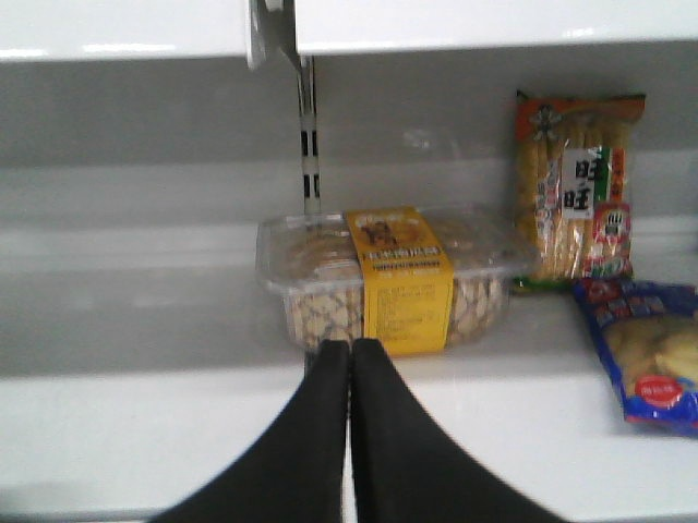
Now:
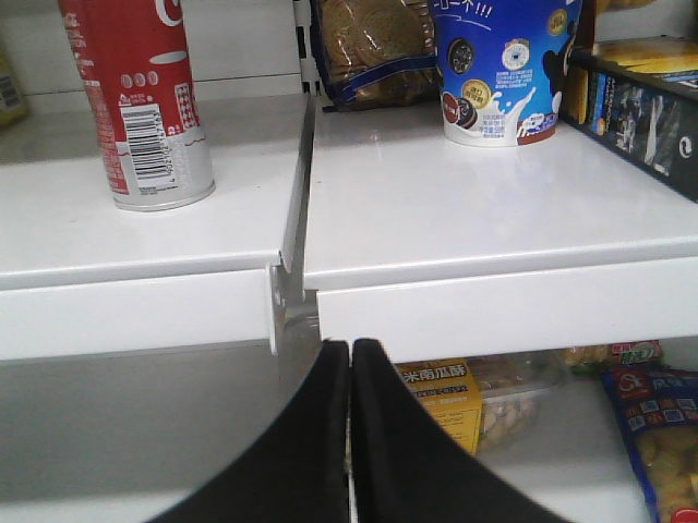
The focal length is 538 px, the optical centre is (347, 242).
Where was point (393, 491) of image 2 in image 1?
on the gripper
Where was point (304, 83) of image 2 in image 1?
out of view
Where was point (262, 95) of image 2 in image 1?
out of view
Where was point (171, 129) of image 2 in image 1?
out of view
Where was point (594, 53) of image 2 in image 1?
out of view
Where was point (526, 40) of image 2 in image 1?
out of view
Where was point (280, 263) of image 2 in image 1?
out of view
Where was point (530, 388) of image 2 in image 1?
[501, 268]
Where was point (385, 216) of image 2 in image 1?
out of view
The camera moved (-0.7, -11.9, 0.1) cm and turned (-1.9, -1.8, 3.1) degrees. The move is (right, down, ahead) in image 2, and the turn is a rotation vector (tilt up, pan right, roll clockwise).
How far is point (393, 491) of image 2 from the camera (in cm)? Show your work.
Match in image 1: it moves with the camera, so can't triangulate
Depth by eye: about 6.4 cm
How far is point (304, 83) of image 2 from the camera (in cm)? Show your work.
Match in image 1: out of view, so can't triangulate
Depth by eye: about 53.4 cm
